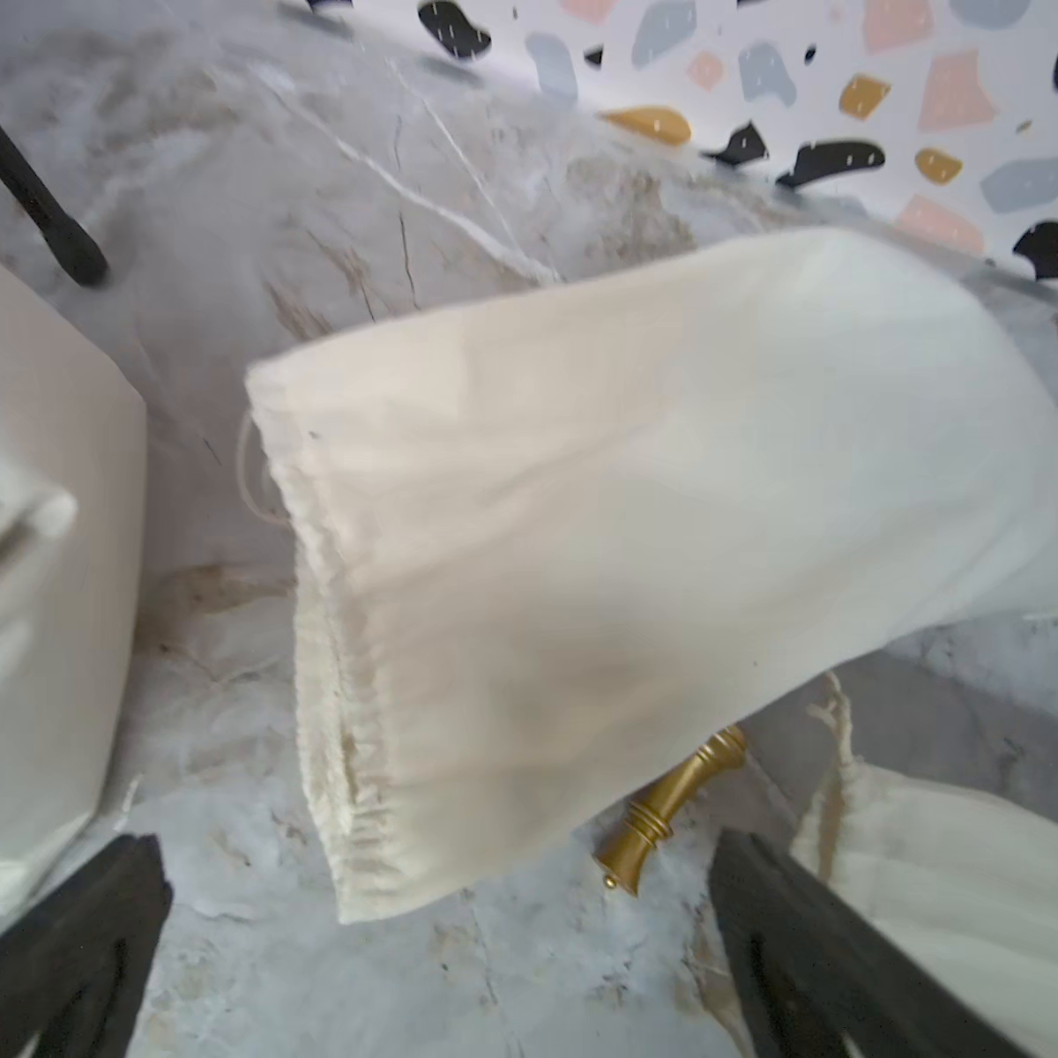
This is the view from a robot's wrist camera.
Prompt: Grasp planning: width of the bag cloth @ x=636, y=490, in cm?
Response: The bag cloth @ x=636, y=490: about 12.6 centimetres.

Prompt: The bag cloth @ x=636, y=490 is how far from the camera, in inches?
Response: Roughly 7.3 inches.

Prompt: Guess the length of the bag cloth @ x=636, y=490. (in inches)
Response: I make the bag cloth @ x=636, y=490 about 9.9 inches.

